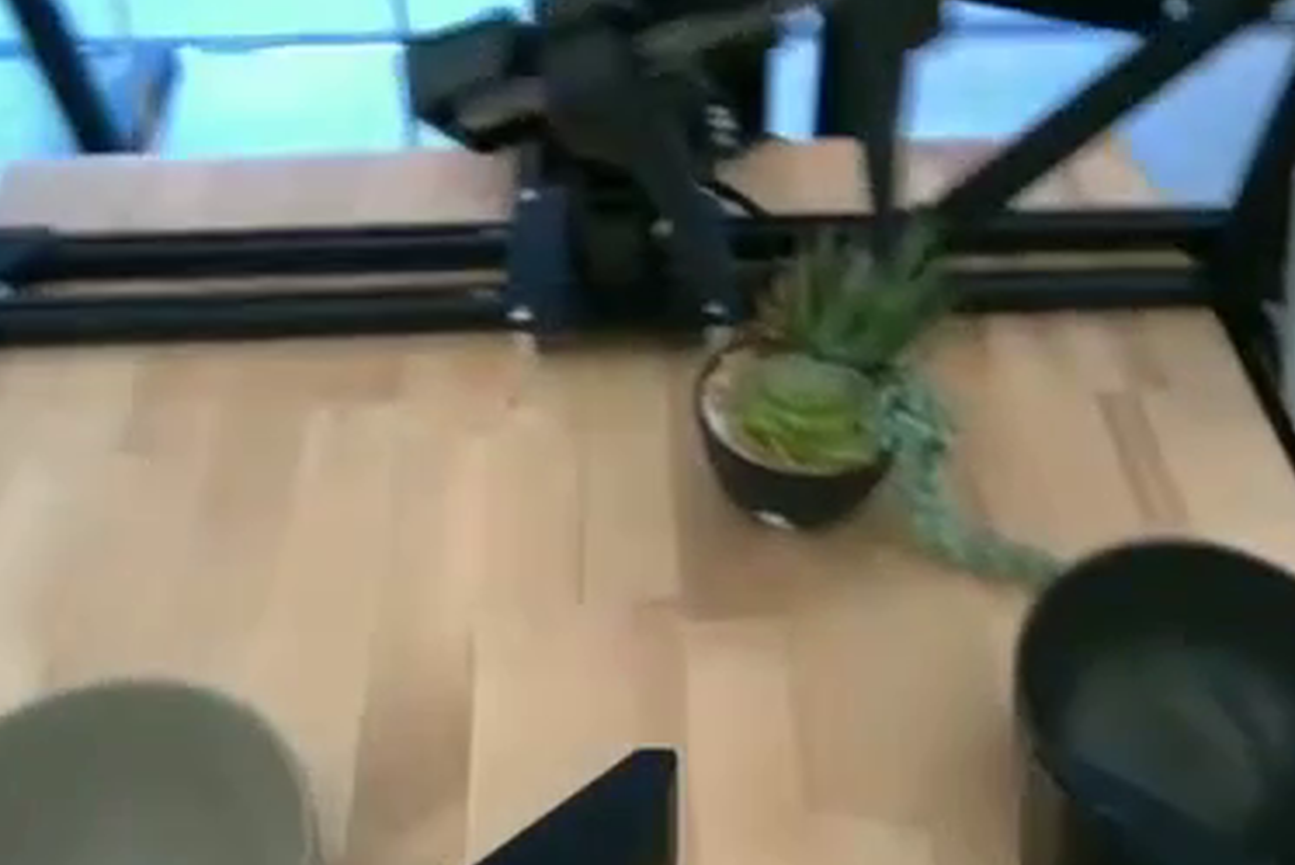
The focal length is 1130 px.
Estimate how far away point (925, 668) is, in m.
0.520
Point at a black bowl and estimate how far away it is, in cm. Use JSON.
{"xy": [1202, 682], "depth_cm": 48.7}
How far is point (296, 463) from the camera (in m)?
0.577
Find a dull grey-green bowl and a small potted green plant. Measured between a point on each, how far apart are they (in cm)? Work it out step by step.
Dull grey-green bowl: pixel (98, 835), depth: about 42.5 cm
Small potted green plant: pixel (824, 418), depth: about 50.7 cm
Gap across the image: about 33.0 cm
Depth gap = 50.7 - 42.5 = 8.2 cm
Total distance = sqrt(gap across the image^2 + depth gap^2) = sqrt(33.0^2 + 8.2^2) = 34.0 cm
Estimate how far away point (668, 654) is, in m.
0.517
